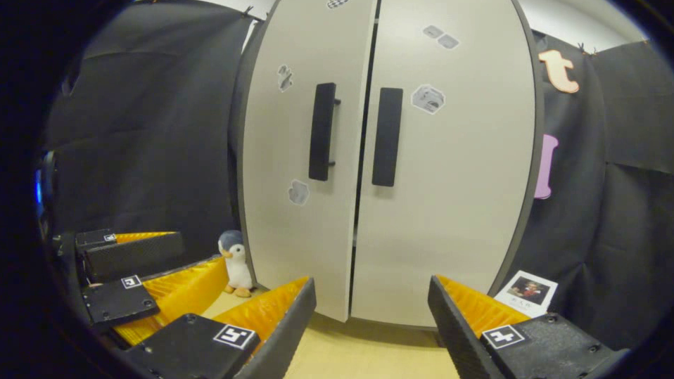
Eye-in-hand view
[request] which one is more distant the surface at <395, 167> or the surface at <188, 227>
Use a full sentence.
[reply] Of the surface at <395, 167> and the surface at <188, 227>, the more remote from the camera is the surface at <188, 227>.
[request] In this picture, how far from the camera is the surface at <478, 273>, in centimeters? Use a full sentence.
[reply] The camera sees the surface at <478, 273> at a depth of 26.5 cm.
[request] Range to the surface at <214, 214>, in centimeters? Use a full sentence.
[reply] From the look of it, the surface at <214, 214> is 92.7 cm from the camera.
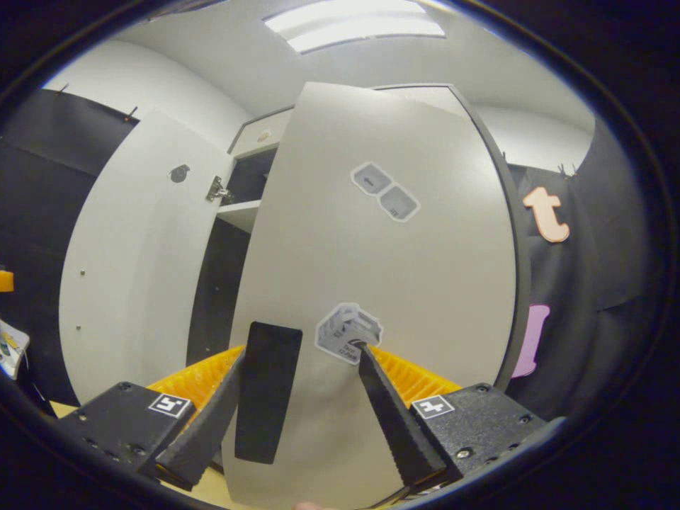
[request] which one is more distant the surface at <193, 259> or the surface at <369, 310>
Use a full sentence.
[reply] Of the surface at <193, 259> and the surface at <369, 310>, the more remote from the camera is the surface at <193, 259>.
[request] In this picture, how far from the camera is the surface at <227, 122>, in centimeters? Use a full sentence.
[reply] The camera sees the surface at <227, 122> at a depth of 157.5 cm.
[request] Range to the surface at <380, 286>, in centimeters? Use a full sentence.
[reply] From the look of it, the surface at <380, 286> is 17.3 cm from the camera.
